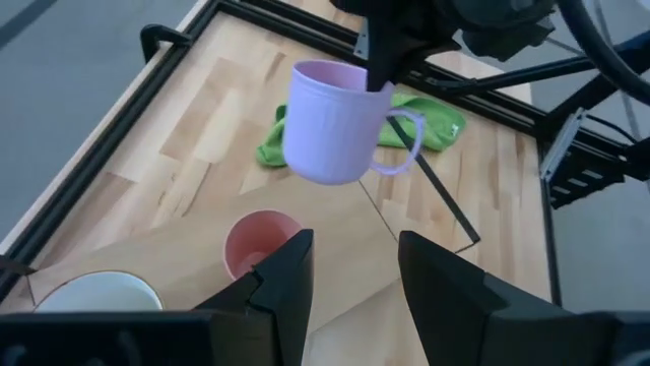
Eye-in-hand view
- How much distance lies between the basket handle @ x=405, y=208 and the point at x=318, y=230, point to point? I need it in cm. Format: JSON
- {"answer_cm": null}
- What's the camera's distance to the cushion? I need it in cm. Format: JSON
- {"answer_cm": null}
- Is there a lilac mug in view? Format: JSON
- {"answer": true}
